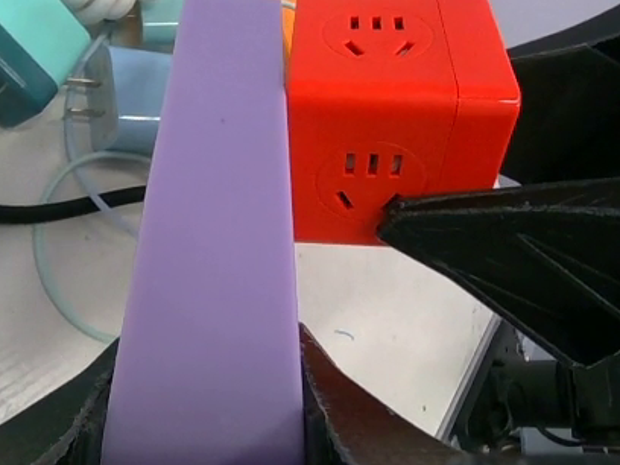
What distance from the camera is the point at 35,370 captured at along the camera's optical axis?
0.209 meters

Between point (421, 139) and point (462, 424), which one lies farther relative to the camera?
point (462, 424)

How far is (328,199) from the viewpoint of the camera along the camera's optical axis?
0.177 m

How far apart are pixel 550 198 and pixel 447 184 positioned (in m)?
0.027

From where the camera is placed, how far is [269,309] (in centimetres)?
10.7

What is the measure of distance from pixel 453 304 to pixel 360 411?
49.6 cm

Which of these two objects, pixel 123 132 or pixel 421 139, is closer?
pixel 421 139

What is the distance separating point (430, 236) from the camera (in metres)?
0.177

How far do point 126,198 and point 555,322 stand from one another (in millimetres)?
169

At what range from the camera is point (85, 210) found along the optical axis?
23.0 cm

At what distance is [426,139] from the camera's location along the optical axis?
16.2cm

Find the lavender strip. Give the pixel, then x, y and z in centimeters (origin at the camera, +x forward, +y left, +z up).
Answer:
(211,242), at (11.6, 1.9, -0.2)

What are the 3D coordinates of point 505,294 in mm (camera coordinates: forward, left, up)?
(192, -61, -19)

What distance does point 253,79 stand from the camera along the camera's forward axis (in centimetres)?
15.4

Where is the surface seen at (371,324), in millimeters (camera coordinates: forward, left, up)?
(431, -43, -66)

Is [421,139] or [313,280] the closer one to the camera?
[421,139]

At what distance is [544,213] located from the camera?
0.166 meters

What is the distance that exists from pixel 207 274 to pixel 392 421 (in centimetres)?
4.4
